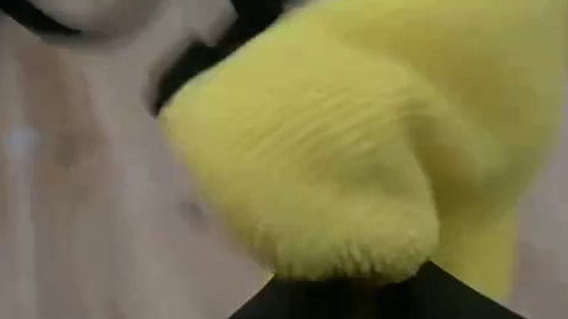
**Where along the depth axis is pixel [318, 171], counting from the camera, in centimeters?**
7.6 cm

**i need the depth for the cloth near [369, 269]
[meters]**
0.071 m

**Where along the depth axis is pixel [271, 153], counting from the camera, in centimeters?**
7.6 cm

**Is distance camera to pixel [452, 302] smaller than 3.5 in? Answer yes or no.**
yes

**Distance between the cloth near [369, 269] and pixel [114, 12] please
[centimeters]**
38.2 cm

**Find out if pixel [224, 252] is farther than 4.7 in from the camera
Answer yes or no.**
yes

